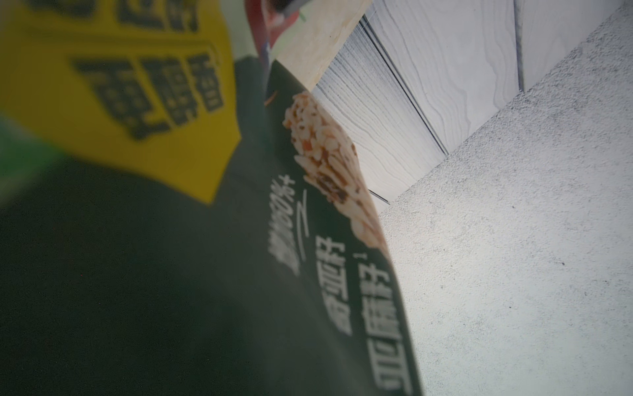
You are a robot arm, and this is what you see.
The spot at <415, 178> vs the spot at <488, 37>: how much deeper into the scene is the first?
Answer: 4.9 inches
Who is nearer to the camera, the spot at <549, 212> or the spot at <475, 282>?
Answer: The spot at <549, 212>
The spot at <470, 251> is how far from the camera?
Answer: 16.7 inches
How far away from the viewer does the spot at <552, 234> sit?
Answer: 14.2 inches
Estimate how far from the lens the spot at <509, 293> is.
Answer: 16.0 inches
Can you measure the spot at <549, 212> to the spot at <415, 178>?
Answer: 8.1 inches
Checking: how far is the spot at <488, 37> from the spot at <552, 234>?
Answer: 12.0 inches
